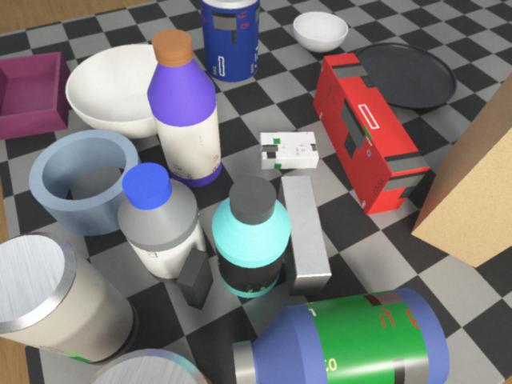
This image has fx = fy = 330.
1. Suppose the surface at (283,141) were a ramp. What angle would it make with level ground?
about 0°
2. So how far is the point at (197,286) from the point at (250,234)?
about 0.07 m
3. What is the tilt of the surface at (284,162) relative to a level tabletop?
about 89°
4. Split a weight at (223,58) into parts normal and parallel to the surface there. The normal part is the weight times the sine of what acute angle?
about 0°
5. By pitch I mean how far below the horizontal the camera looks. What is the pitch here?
about 56°
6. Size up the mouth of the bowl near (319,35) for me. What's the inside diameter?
about 0.08 m
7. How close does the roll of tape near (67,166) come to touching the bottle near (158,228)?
about 0.03 m
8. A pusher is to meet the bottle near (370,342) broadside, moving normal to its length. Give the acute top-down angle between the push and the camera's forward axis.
about 9°
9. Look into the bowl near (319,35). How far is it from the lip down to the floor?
about 0.03 m
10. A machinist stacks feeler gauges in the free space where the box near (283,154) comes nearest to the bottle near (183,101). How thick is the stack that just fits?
about 0.05 m
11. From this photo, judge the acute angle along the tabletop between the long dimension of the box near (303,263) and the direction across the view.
about 86°
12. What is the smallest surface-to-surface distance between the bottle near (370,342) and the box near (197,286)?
about 0.04 m
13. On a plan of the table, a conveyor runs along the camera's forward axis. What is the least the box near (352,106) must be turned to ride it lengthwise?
about 16°
